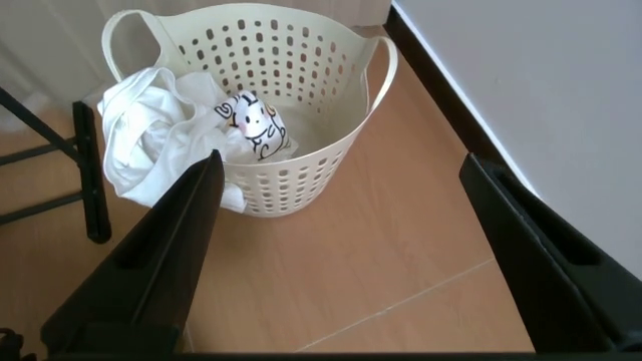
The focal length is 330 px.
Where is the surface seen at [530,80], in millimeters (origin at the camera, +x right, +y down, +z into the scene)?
(455, -222, 700)

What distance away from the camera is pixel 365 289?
0.741m

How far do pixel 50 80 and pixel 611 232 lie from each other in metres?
1.295

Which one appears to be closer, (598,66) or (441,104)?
(598,66)

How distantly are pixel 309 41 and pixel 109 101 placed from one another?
0.404m

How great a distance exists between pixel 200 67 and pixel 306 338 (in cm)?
61.5

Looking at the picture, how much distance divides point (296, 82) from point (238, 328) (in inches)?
22.71

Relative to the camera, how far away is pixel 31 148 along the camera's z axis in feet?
2.681

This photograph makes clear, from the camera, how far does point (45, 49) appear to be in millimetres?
742

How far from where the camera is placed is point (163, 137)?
1.614ft

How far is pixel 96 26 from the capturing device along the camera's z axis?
738mm

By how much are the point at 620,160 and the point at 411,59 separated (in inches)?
24.50

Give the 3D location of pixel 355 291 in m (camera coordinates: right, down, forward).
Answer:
(0.081, 0.244, 0.739)

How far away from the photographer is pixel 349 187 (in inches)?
33.34

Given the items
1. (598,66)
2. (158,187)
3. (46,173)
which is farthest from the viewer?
(46,173)

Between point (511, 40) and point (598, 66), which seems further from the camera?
point (511, 40)

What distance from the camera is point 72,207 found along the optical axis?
2.552 ft

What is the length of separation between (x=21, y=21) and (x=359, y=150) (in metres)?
0.808

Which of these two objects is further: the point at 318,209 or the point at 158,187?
the point at 318,209

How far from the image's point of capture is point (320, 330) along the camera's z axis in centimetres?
69.6

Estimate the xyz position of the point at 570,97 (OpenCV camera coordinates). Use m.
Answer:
(0.491, -0.168, 0.633)

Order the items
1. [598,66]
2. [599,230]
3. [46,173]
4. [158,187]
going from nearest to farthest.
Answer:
[158,187], [598,66], [599,230], [46,173]

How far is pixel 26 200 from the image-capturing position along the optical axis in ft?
2.558
